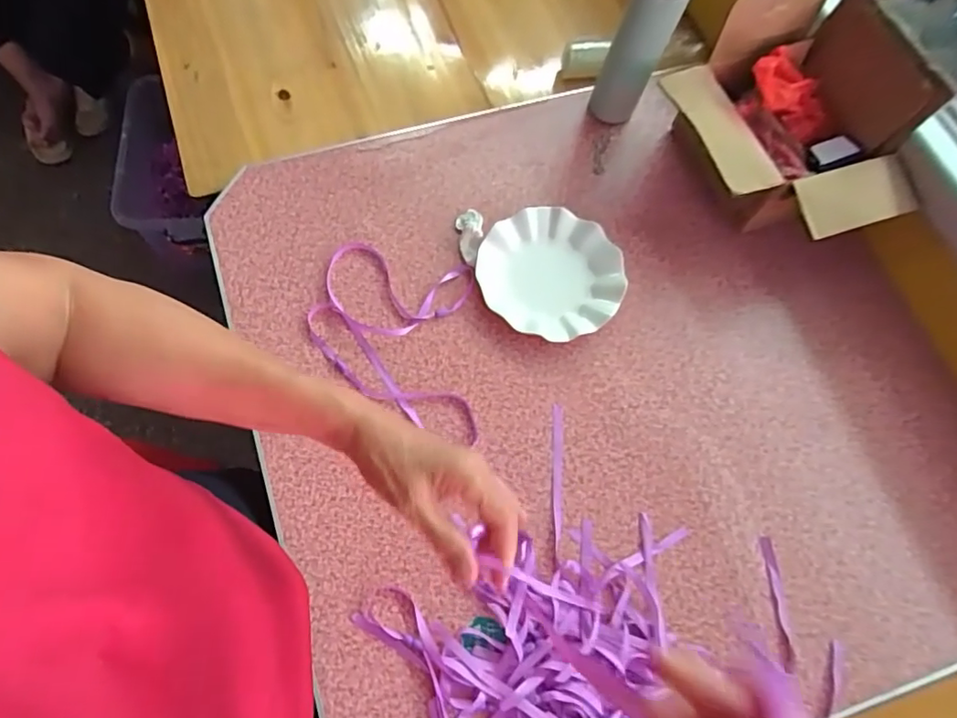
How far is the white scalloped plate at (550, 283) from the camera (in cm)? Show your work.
Edge pixels: (474, 272), (626, 272)
Physical span ~ 19.5 cm
Apparent span = 626 - 474 = 152 px
Focal length ~ 550 px
Distance from the camera = focal length * physical span / apparent span = 550 * 19.5 / 152 = 70.6 cm
